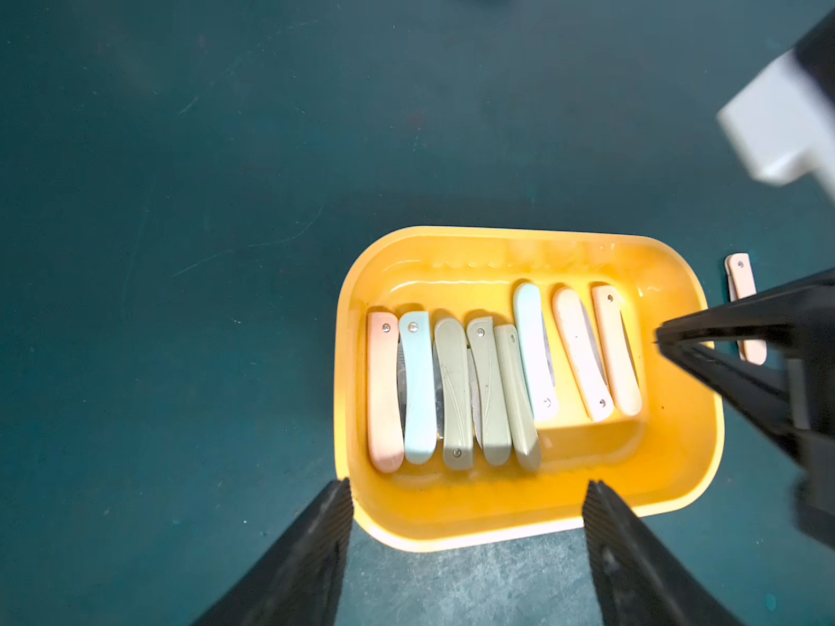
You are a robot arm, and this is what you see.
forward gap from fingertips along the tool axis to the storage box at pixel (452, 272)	17.5 centimeters.
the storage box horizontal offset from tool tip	1.3 centimeters left.
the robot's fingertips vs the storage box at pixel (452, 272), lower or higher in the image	Lower.
